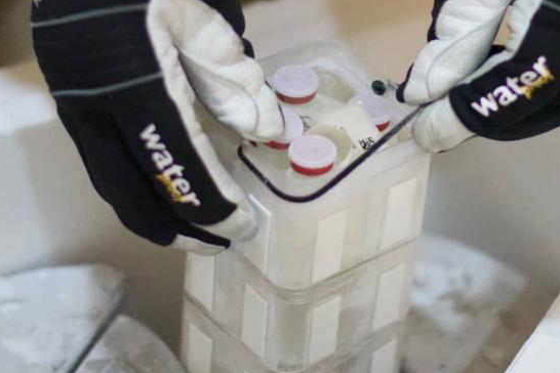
nearer item, the black elastic cord @ 340,173 vs the point at 460,192:
black elastic cord @ 340,173
the clear plastic container @ 348,204 to the black elastic cord @ 340,173 straight line (mm):
22
direct distance the point at 502,184–the point at 475,29 (mm):
317
